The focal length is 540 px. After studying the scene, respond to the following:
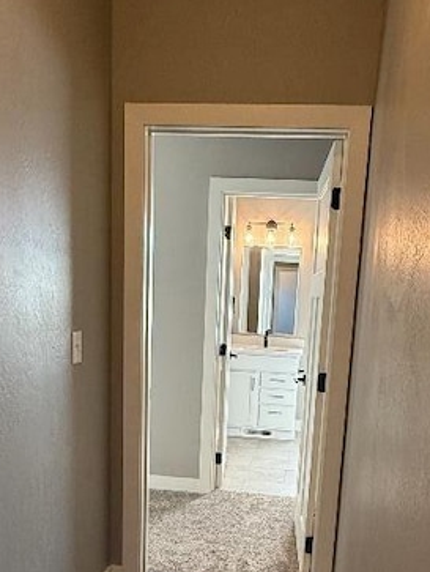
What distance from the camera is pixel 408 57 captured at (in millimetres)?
1468

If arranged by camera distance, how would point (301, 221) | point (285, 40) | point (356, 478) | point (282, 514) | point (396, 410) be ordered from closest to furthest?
point (396, 410)
point (356, 478)
point (285, 40)
point (282, 514)
point (301, 221)

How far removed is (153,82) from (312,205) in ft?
9.65

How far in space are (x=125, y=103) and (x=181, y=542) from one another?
2211mm

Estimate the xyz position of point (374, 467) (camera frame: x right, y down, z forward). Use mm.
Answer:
(419, 480, 1317)

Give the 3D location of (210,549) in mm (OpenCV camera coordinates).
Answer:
(-28, 1483, 2777)

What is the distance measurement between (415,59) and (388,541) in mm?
1092

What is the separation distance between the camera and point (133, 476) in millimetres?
2374

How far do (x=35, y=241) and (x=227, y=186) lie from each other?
6.67 feet

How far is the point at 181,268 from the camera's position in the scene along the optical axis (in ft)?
12.3

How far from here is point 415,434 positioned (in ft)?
2.87

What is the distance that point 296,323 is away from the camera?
527 centimetres

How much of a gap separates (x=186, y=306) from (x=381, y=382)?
8.06ft

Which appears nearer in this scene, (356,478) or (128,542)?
(356,478)

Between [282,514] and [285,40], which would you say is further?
[282,514]

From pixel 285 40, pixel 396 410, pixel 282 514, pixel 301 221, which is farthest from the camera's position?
pixel 301 221

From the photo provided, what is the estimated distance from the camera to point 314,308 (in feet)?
9.44

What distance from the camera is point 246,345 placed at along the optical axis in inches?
209

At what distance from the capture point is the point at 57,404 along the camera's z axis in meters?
1.94

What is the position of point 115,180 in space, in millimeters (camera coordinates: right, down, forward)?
(-401, -395, 2429)

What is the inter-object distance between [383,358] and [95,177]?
4.65 ft

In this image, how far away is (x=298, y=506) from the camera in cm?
294

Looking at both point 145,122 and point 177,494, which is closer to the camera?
point 145,122
